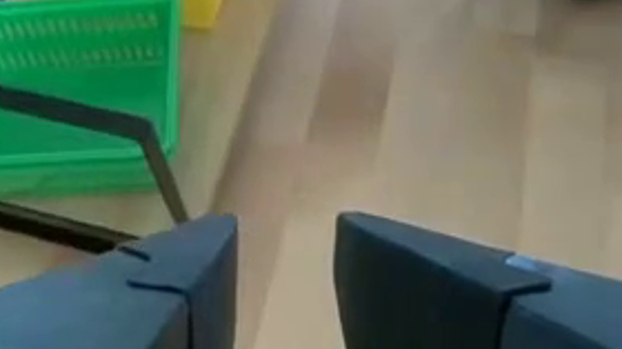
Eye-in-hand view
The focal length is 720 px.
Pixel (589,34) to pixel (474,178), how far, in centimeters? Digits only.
15.4
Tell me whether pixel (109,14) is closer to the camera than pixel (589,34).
Yes
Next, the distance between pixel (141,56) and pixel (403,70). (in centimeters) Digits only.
19.2
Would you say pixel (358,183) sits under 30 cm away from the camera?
No
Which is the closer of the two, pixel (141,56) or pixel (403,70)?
pixel (141,56)
